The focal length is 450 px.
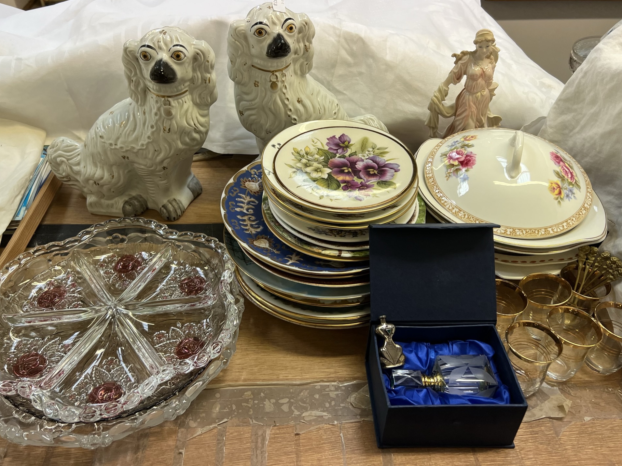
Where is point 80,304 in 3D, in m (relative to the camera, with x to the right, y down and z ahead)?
(-0.37, 0.12, 0.72)

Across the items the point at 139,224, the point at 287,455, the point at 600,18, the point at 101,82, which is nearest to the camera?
the point at 287,455

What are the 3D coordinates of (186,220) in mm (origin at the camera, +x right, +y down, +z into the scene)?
(-253, -25, 909)

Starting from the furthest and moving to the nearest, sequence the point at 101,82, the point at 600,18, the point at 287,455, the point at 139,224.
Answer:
the point at 600,18
the point at 101,82
the point at 139,224
the point at 287,455

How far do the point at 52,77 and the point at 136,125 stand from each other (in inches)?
15.5

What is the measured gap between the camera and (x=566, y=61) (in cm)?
173

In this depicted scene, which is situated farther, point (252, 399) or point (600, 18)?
point (600, 18)

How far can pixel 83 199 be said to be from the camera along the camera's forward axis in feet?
3.16

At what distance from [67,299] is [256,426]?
37cm

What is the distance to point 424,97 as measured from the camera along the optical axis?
40.7 inches

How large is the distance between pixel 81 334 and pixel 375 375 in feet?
1.46

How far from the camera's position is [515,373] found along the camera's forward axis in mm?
576

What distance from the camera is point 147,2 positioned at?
113 cm

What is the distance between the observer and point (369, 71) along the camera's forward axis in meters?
1.05

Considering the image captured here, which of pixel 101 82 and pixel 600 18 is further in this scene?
pixel 600 18

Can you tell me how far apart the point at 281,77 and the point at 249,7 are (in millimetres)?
444

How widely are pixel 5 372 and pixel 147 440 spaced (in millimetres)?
217

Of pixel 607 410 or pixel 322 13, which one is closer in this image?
pixel 607 410

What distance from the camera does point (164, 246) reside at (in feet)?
2.60

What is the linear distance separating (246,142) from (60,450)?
2.35ft

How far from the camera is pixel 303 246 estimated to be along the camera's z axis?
0.65 m

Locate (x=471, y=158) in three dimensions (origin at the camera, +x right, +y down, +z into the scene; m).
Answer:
(0.27, -0.12, 0.75)

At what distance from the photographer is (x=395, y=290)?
2.03 feet
